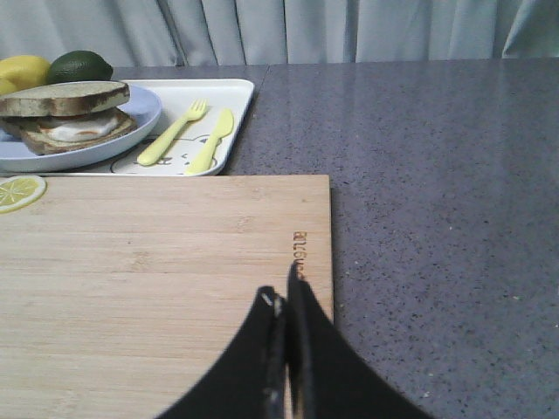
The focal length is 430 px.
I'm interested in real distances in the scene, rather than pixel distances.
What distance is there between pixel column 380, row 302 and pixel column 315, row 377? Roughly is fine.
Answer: 240 millimeters
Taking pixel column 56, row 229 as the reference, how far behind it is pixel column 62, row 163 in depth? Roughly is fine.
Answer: 70 millimeters
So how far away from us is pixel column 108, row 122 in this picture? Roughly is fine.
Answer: 476 millimeters
